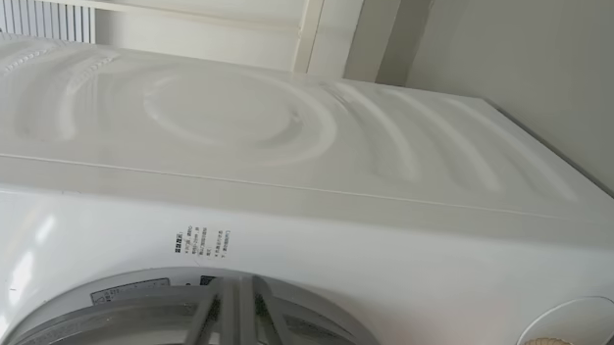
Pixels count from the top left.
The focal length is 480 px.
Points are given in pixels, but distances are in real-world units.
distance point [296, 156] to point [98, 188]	8 inches
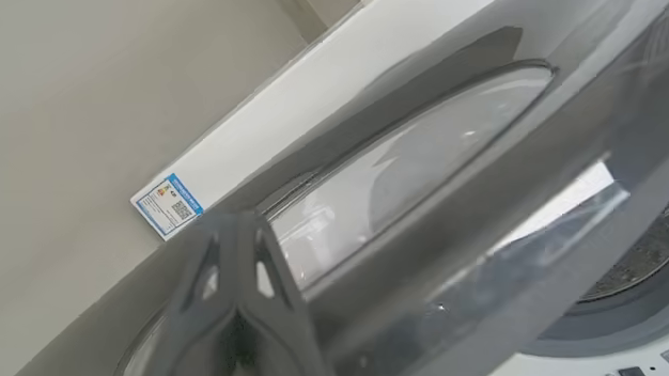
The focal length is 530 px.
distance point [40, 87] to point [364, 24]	18 inches
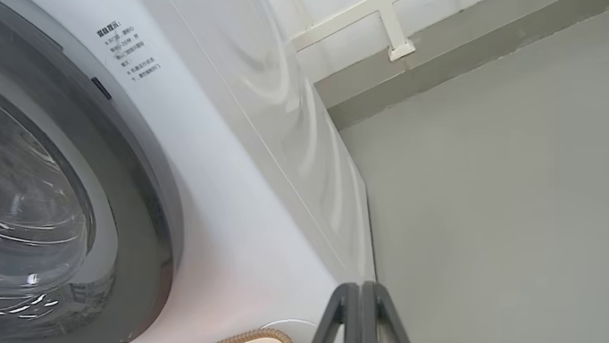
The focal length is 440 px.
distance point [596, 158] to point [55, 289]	30 inches
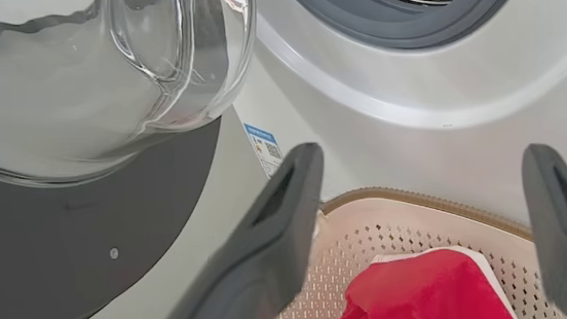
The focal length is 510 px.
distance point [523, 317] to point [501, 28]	11 inches
